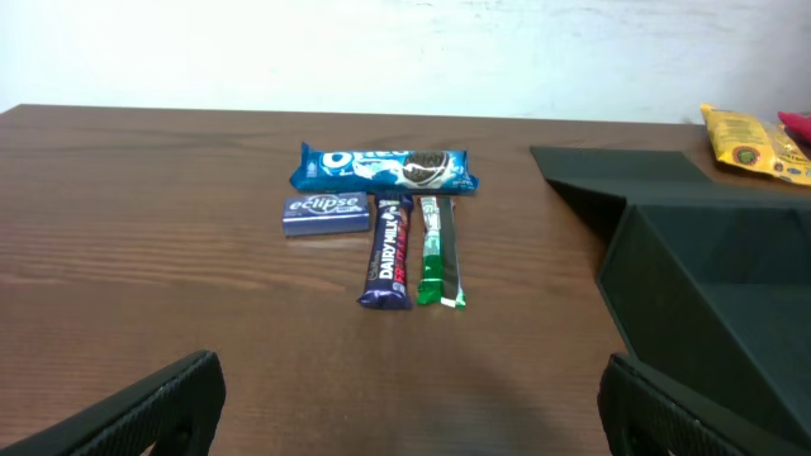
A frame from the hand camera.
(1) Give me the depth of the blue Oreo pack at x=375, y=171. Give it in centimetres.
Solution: About 41.0 centimetres.
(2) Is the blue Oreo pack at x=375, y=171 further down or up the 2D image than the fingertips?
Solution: Up.
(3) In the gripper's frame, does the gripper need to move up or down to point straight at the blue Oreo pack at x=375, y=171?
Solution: Down.
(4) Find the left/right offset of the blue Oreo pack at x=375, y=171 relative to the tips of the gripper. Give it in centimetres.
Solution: 3.3 centimetres left.
